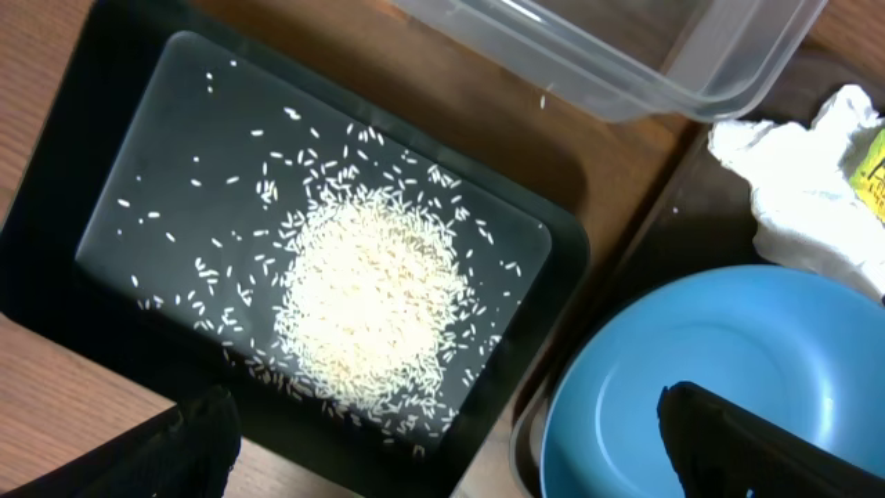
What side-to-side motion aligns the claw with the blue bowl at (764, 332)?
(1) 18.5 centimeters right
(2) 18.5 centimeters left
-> (1) 18.5 centimeters right
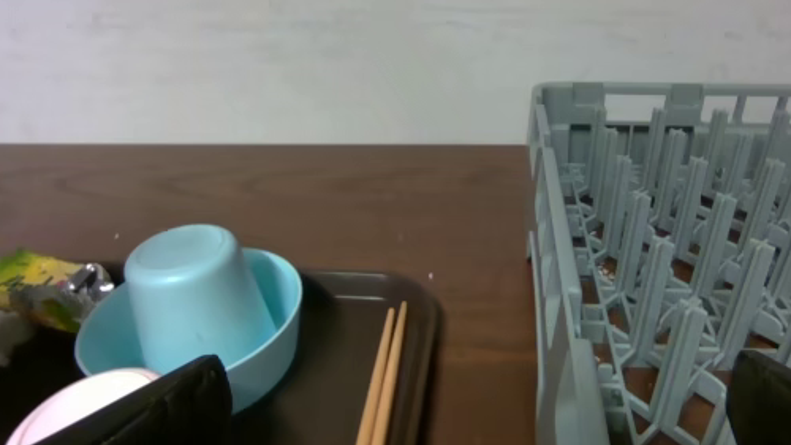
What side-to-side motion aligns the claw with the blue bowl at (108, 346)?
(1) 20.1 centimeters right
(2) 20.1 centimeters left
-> (2) 20.1 centimeters left
